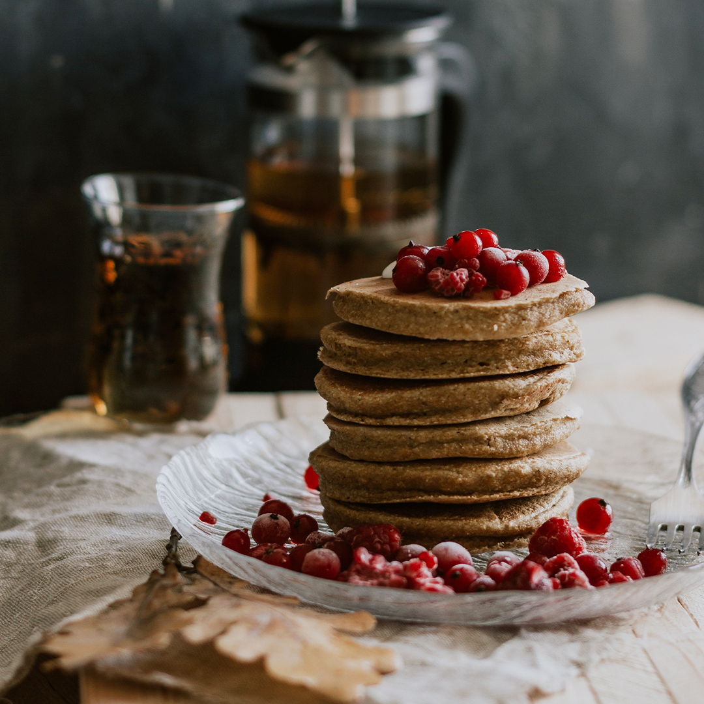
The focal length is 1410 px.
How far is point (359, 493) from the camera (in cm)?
50.7
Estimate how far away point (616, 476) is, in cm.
58.6
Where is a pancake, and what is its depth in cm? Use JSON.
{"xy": [446, 477], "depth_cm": 49.2}
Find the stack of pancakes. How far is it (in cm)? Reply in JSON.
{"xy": [451, 412], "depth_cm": 49.3}
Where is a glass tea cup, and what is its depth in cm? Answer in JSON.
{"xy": [159, 296], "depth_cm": 64.1}
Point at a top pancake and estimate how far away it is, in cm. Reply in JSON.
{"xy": [458, 311], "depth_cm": 48.3}
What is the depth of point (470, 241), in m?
0.495
